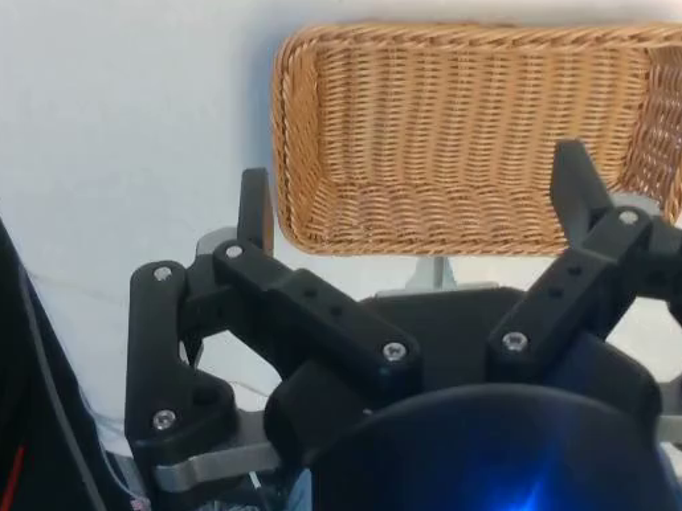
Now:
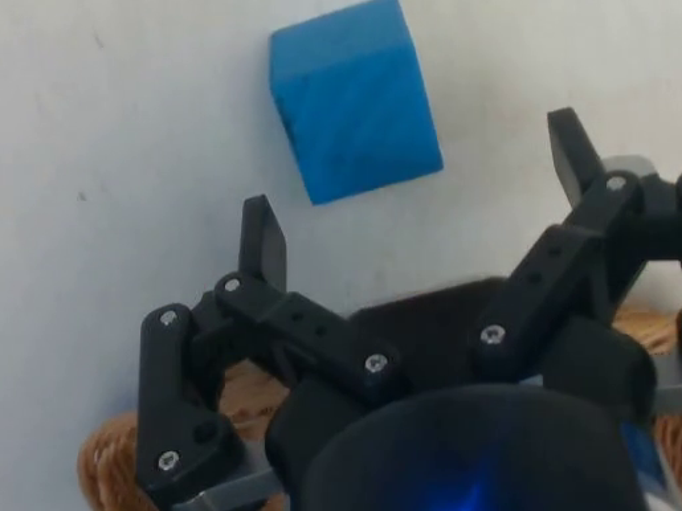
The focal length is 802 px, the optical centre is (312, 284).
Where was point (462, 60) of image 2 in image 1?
out of view
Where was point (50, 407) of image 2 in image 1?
[229, 33]
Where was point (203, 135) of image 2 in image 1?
out of view
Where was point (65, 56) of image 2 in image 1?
out of view
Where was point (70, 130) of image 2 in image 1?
out of view
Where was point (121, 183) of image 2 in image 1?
out of view
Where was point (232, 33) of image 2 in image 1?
out of view
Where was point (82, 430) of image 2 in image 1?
[244, 59]
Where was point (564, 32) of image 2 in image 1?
out of view
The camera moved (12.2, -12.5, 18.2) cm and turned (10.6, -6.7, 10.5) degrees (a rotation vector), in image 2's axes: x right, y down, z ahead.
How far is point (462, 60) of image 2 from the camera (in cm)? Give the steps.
Same point in image 1: out of view, so can't triangulate
Depth ≈ 30.9 cm
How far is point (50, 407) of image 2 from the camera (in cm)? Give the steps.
Same point in image 1: (229, 33)
Lens distortion: small
With the camera's turn undone = (229, 33) rotated by (-10.6, 6.7, -10.5) degrees = (295, 199)
Disparity in x = 295 − 50 = 245 px
Pixels from centre = 295 − 312 = -17 px
Depth = (focal length × move right − pixels from centre × move ahead) ÷ disparity = (802 × 12.2 − (-17) × 18.2) ÷ 245 = (9784.4 − (-309.4)) ÷ 245 = 10093.8 ÷ 245 = 41.2 cm
